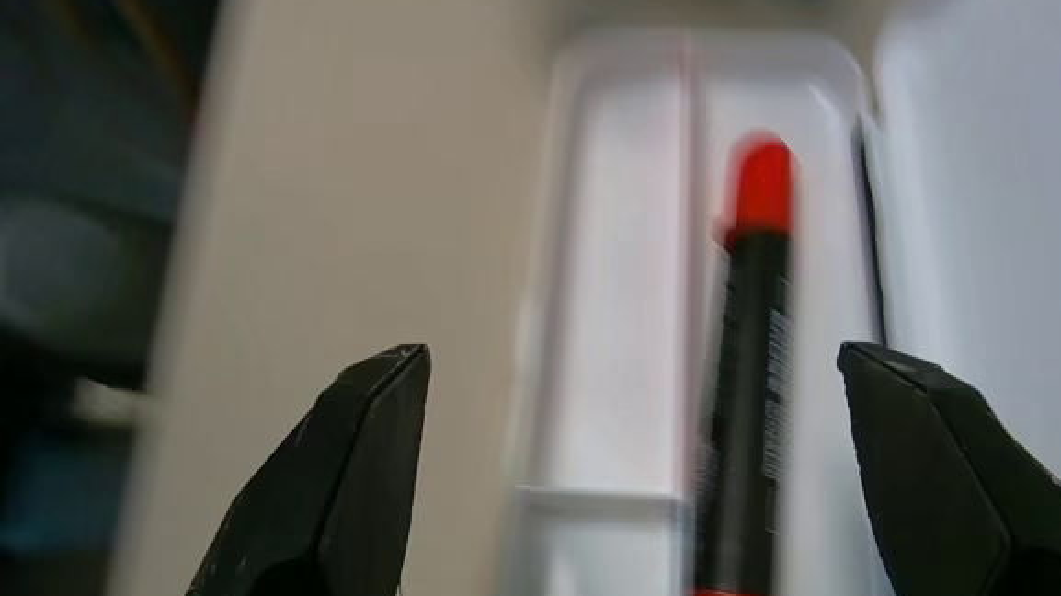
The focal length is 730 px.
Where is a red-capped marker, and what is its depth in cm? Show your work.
Pixel: (747, 387)
Edge pixels: (716, 381), (784, 386)
Apparent span = sqrt((784 - 716)^2 + (386 - 381)^2) = 68 px
Actual span ≈ 1.5 cm
Depth = focal length * actual span / apparent span = 730 * 1.5 / 68 = 16.1 cm
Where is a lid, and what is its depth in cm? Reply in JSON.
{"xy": [1032, 256], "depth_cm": 14.7}
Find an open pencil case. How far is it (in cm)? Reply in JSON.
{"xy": [615, 309], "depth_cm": 18.5}
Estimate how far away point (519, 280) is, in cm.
19.5
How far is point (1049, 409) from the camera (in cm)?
13.6
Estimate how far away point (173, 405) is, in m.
0.185
